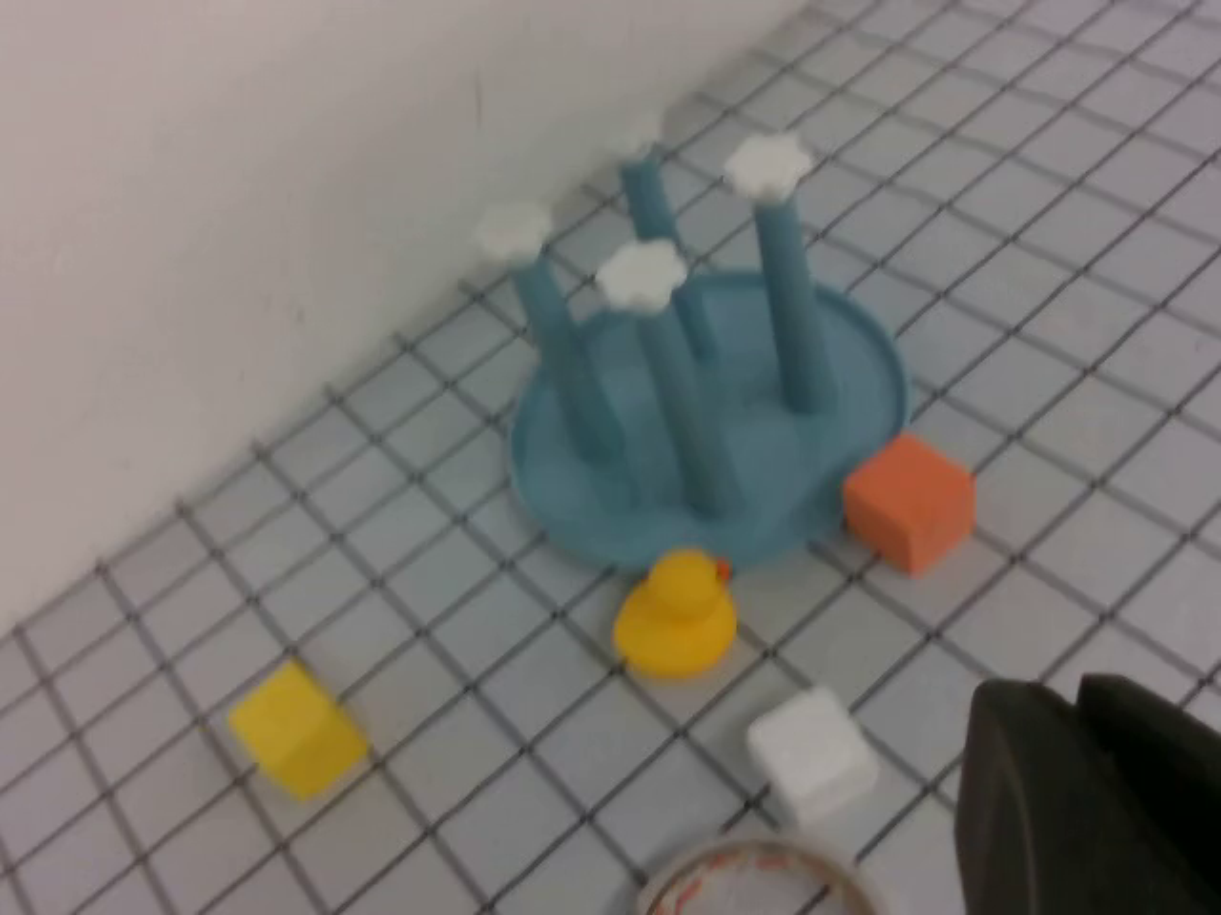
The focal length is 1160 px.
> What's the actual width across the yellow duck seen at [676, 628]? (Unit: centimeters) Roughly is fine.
5
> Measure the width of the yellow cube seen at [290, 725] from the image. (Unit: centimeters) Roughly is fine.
5
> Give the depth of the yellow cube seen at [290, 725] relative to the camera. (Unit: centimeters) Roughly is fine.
46
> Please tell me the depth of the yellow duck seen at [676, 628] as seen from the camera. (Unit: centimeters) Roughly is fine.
46
